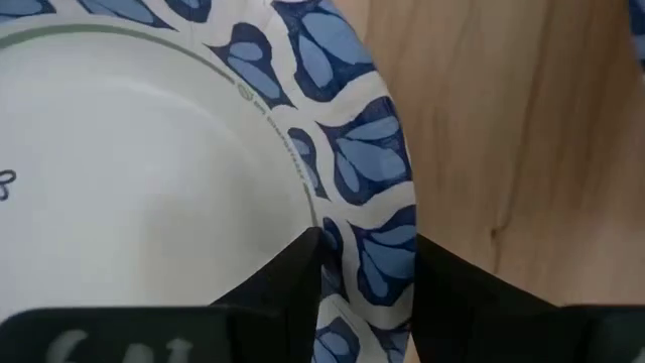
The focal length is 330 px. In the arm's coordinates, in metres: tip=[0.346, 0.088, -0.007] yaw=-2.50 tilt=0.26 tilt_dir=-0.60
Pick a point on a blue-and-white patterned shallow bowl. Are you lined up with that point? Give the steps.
Blue-and-white patterned shallow bowl: at (285, 43)
Spot straight below the gripper: (355, 241)
Error right in the picture ≈ -0.018 m
Error up in the picture ≈ 0.057 m
Picture right, in the arm's axes = (cos(yaw), sin(yaw)) = (cos(-2.50), sin(-2.50)) = (-0.801, -0.598)
Picture up, in the arm's axes = (-sin(yaw), cos(yaw)) = (0.598, -0.801)
Move = error right × picture right + error up × picture up = -0.018 × (-0.801, -0.598) + 0.057 × (0.598, -0.801) = (0.049, -0.035) m
Target = tip + move = (0.346, 0.088) + (0.049, -0.035) = (0.395, 0.053) m
Distance to move = √(0.049² + (-0.035)²) = 0.060 m
Lined up (within 0.02 m)? 0.060 ≥ 0.02, so no
